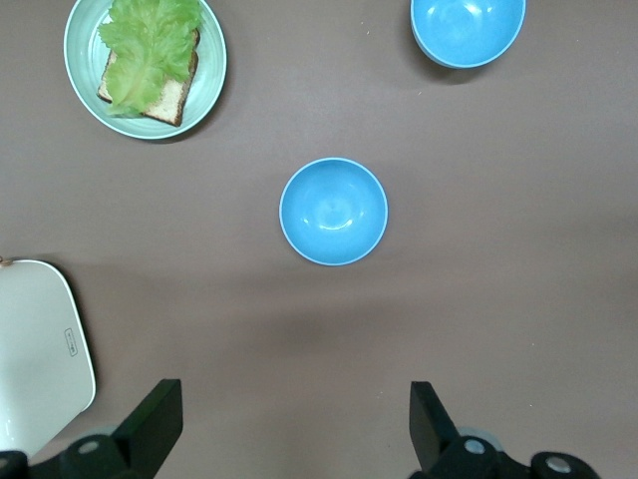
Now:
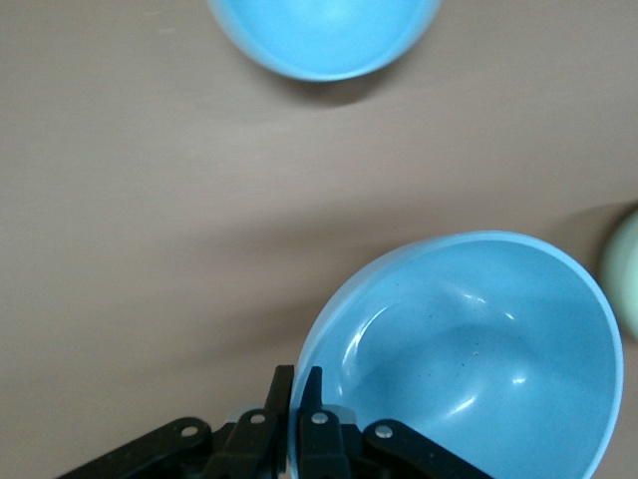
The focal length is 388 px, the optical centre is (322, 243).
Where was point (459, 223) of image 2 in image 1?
[510, 160]
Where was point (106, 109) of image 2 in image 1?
[327, 69]
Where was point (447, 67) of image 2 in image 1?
[515, 70]
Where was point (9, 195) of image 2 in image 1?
[265, 109]
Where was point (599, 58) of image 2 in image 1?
[603, 75]
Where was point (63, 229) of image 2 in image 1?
[290, 132]
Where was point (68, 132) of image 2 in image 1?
[304, 79]
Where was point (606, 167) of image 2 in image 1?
[601, 138]
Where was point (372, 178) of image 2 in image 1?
[465, 127]
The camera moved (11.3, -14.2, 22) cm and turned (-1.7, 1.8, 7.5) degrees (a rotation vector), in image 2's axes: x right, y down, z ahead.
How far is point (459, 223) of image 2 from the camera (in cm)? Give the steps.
Match in image 1: (510, 160)
Lens distortion: small
Corrected for the turn = (510, 160) rotated by (1.7, -1.8, -7.5) degrees = (484, 126)
Parallax in y = 126 - 223 = -97 px
Pixels from centre = 126 - 243 = -117 px
Depth = (focal length · move down - pixels from centre · move ahead) / parallax = (388 · (-14.2) - (-117) · 22) / (-97) = (-5509.6 - (-2574)) / (-97) = -2935.6 / (-97) = 30.3 cm
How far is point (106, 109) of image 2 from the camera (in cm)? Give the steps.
Match in image 1: (327, 69)
Lens distortion: small
Corrected for the turn = (327, 69) rotated by (1.7, -1.8, -7.5) degrees = (291, 56)
Parallax in x = 291 - 106 = 185 px
Pixels from centre = 291 - 322 = -31 px
Depth = (focal length · move right - pixels from centre · move ahead) / parallax = (388 · 11.3 - (-31) · 22) / 185 = (4384.4 - (-682)) / 185 = 5066.4 / 185 = 27.4 cm
